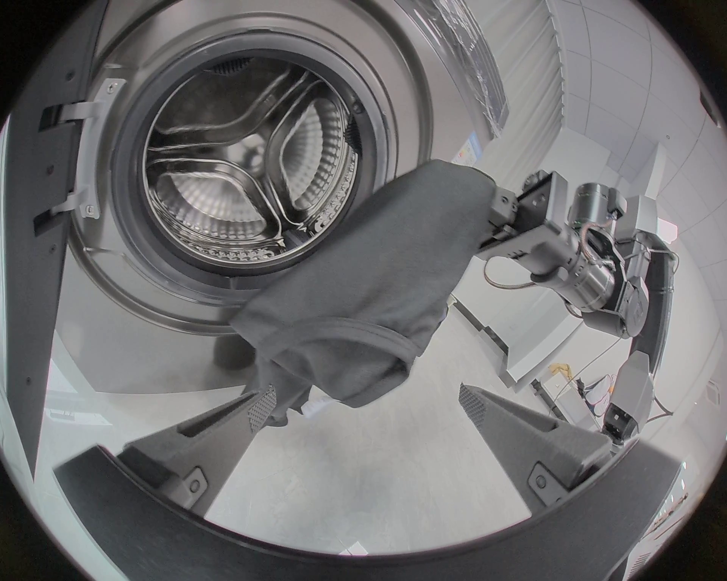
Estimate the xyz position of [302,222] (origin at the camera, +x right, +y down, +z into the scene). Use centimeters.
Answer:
(-17.9, -20.1, 54.7)

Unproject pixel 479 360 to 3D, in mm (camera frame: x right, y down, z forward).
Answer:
(981, 596, 1462)

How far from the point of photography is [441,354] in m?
1.175

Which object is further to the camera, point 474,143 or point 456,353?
point 456,353

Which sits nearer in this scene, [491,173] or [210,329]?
[210,329]

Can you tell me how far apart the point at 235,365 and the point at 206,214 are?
1.157ft

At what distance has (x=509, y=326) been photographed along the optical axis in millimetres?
2039

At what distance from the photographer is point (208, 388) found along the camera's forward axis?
1.138ft

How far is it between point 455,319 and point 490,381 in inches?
31.20

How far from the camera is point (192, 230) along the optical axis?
13.96 inches

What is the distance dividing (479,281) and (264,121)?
2.394m

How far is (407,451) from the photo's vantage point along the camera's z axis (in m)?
0.513

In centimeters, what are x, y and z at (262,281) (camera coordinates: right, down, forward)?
(-15.7, -1.3, 28.6)

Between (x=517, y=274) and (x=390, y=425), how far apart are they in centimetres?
214.4

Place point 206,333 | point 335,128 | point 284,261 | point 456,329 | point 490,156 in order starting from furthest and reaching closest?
point 456,329
point 490,156
point 335,128
point 284,261
point 206,333

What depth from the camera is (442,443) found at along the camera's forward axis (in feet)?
1.981

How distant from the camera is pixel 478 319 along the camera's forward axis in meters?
2.197

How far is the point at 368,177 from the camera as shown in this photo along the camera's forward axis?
24.9cm

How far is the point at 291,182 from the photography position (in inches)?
17.79

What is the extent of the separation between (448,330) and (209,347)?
5.508ft

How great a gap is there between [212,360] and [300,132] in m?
0.529

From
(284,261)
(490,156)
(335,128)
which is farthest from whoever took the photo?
(490,156)
